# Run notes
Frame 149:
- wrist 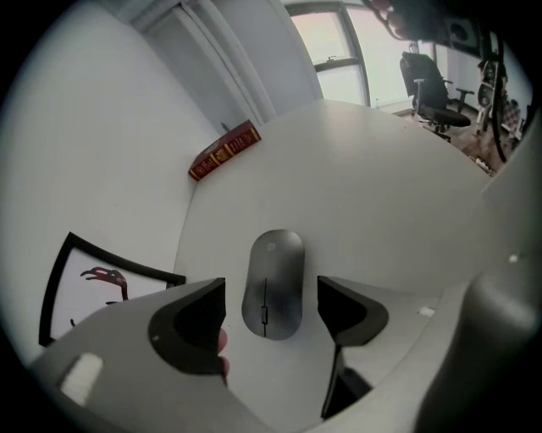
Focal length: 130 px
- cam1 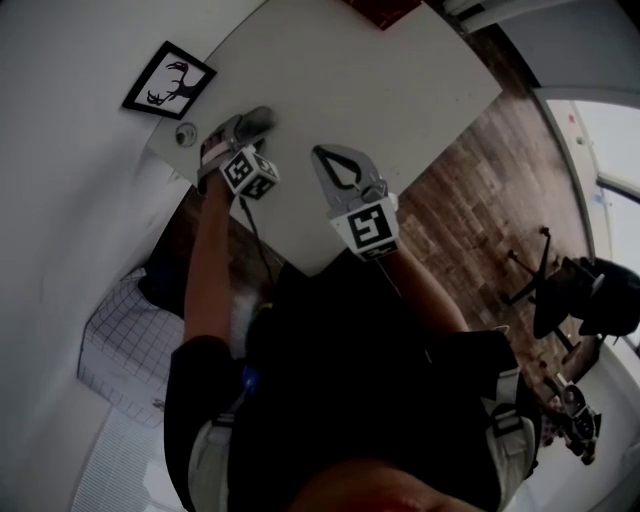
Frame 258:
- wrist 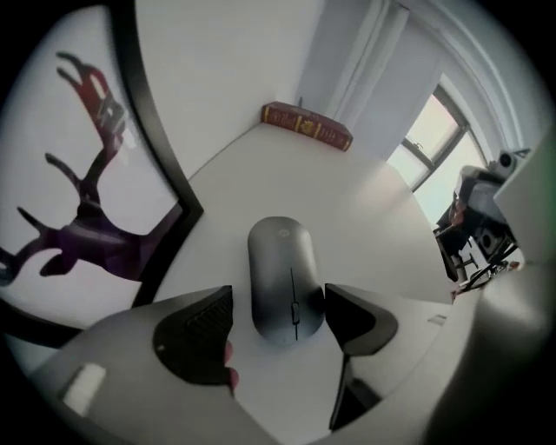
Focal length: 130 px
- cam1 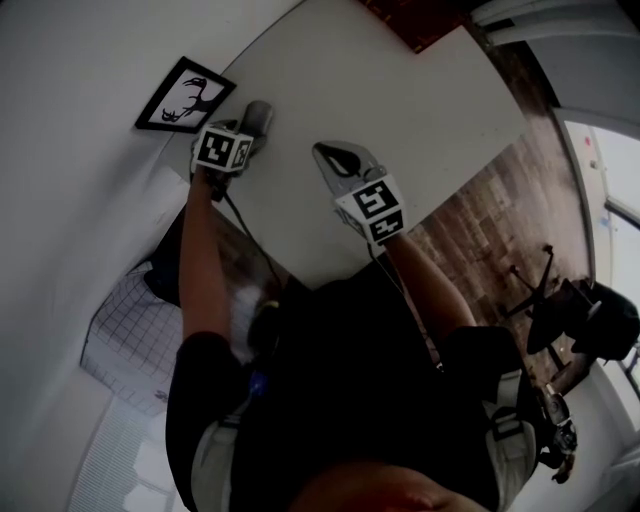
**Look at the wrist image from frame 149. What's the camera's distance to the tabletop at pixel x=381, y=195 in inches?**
5.0

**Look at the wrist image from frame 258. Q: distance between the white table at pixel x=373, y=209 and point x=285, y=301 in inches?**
9.4

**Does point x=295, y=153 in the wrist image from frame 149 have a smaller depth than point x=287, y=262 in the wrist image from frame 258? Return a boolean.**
False

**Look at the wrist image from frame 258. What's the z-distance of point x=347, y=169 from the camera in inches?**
11.4

